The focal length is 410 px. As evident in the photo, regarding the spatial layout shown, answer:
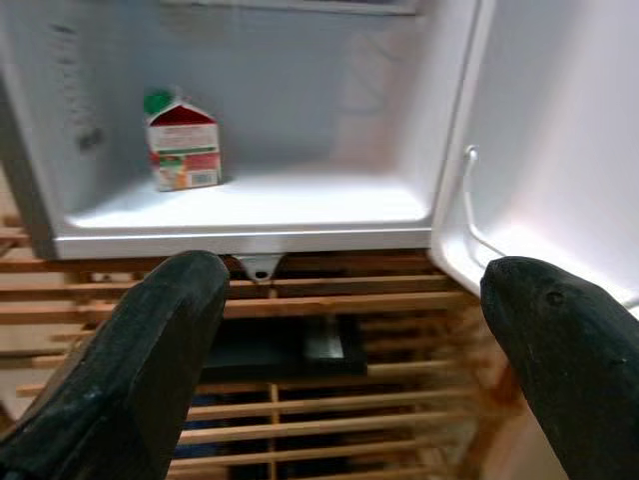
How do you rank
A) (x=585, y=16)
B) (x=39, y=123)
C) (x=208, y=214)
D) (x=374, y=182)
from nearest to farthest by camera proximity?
(x=585, y=16), (x=39, y=123), (x=208, y=214), (x=374, y=182)

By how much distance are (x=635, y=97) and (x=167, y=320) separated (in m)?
0.271

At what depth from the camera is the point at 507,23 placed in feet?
0.761

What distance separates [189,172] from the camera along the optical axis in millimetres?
427

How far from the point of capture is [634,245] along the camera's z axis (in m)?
0.233

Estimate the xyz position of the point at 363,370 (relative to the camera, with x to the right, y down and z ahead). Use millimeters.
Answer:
(55, 170, 497)

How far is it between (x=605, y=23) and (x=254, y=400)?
481 millimetres

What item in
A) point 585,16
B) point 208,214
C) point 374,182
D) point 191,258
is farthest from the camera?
point 374,182

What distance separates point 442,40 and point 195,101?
0.283 metres

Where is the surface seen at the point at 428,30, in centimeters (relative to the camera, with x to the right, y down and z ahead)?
(10.6, -19.6, 39.0)

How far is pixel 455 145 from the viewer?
269 mm

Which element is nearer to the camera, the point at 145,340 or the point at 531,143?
the point at 145,340

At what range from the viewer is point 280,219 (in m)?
0.394

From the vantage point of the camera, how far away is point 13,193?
33.3 cm

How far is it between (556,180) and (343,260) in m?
0.212

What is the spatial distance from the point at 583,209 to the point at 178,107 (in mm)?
352

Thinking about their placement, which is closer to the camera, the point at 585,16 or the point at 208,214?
the point at 585,16

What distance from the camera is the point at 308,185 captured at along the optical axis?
469mm

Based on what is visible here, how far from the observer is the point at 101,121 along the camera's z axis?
0.424 m

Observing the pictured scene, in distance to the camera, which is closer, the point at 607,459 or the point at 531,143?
the point at 607,459

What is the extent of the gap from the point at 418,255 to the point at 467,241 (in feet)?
0.484

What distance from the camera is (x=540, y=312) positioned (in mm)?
77

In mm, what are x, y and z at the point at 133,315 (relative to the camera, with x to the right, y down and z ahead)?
(-30, 13, 65)
